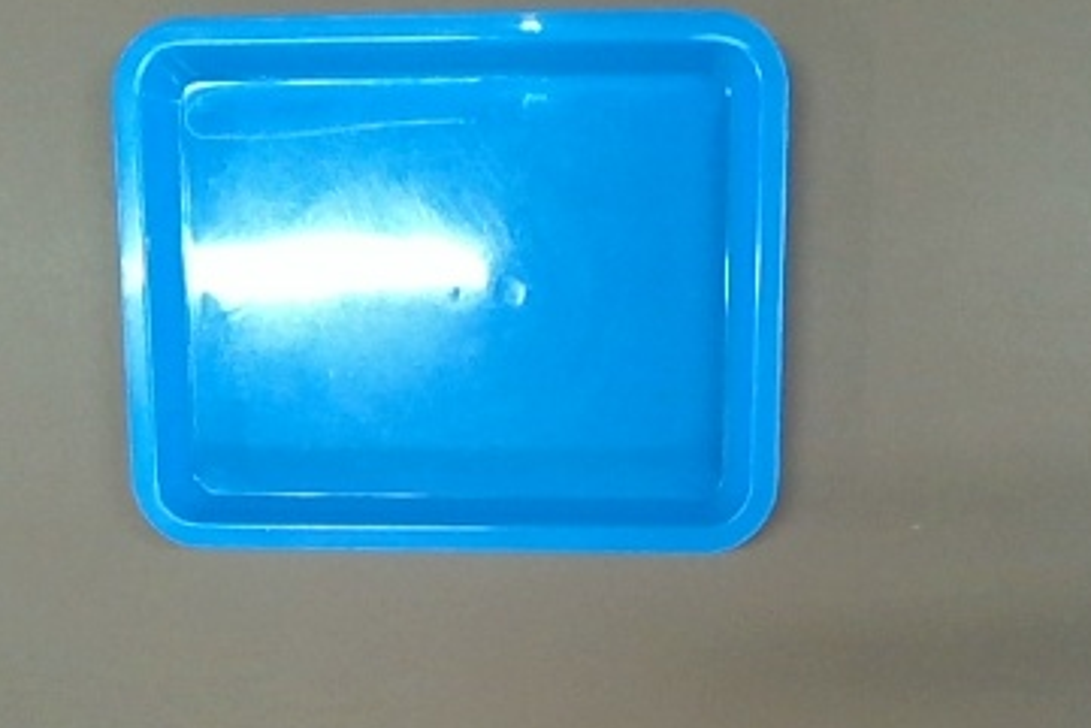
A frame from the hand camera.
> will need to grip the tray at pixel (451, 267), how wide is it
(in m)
about 0.33 metres
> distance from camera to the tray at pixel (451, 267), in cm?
about 61 centimetres
